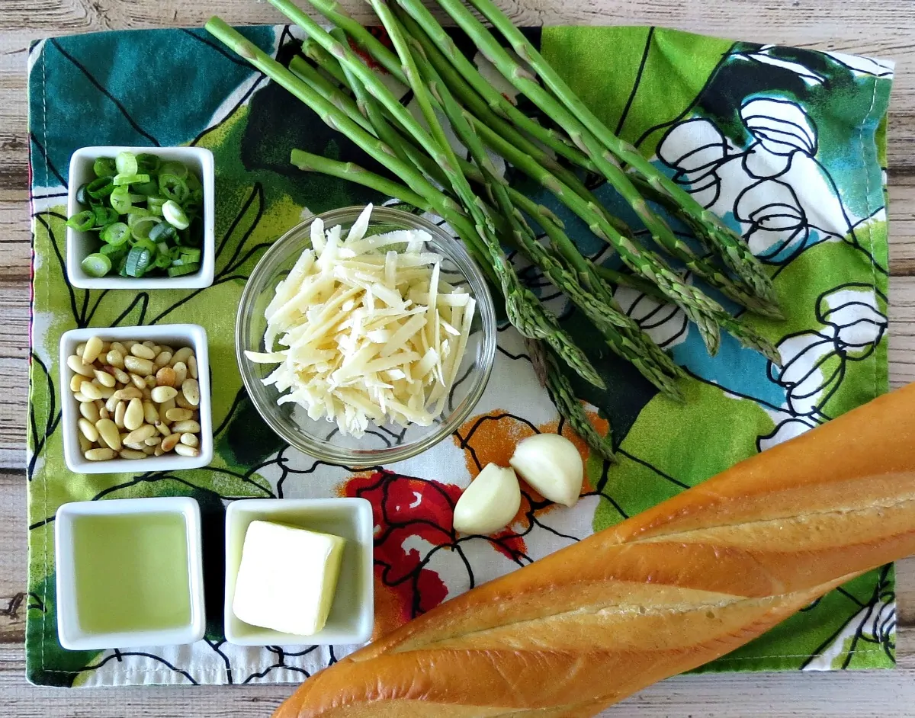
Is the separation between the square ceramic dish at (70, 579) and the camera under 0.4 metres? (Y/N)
N
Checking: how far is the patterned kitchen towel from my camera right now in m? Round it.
about 0.54 metres
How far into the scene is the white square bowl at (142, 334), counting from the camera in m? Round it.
about 0.50 metres
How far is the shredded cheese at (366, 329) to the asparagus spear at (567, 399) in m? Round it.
about 0.11 metres
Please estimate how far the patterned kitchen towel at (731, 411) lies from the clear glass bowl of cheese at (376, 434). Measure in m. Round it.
about 0.18 metres
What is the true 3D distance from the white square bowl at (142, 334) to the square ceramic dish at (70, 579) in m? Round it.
about 0.12 metres
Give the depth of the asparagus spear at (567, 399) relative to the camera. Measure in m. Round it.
about 0.53 metres
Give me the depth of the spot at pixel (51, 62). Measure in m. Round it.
about 0.53 metres
